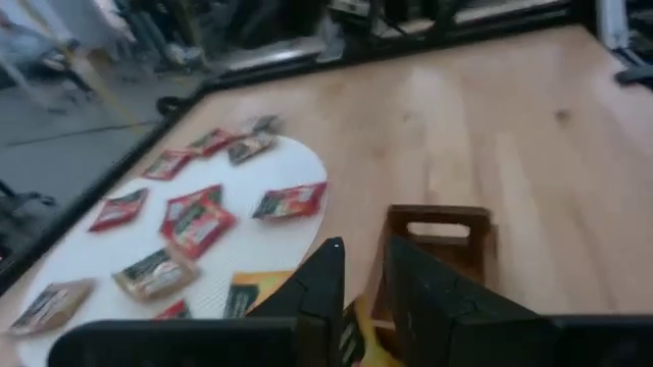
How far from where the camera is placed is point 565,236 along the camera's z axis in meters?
0.253

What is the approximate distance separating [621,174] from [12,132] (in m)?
6.017

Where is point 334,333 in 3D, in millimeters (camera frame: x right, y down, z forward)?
(1, 33, 74)

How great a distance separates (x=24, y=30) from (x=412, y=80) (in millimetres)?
5677

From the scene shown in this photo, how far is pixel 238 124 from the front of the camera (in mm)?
579

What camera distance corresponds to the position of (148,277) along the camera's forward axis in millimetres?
322

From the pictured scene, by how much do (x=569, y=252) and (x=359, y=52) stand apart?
51.3 centimetres

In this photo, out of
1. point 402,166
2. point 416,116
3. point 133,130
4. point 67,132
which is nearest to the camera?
point 402,166

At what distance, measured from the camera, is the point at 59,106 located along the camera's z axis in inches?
186.45

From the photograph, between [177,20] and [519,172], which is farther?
[177,20]

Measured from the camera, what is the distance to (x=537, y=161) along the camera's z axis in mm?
323

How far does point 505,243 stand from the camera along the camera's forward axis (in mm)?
261

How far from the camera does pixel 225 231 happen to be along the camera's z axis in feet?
1.192

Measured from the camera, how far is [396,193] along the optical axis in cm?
34.1

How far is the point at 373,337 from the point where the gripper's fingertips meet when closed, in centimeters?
11.4

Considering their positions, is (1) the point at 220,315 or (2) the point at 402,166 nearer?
(1) the point at 220,315

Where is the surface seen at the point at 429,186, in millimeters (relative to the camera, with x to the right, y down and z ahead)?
(102, -2, 337)

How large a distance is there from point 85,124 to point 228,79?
412.0cm

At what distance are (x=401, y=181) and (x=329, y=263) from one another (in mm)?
281

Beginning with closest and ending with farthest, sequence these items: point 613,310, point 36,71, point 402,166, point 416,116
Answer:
point 613,310 < point 402,166 < point 416,116 < point 36,71

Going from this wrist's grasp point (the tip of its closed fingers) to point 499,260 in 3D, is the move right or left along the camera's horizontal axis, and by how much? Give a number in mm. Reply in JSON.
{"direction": "right", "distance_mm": 120}

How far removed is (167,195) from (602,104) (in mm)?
547

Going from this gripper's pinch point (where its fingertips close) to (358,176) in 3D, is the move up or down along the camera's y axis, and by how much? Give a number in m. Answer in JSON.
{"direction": "up", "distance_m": 0.032}

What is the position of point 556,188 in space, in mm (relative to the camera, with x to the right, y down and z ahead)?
(203, 0, 292)

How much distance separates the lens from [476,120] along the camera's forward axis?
401mm

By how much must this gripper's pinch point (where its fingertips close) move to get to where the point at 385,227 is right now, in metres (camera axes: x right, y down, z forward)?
(0.032, 0.011, 0.141)

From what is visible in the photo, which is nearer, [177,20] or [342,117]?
[342,117]
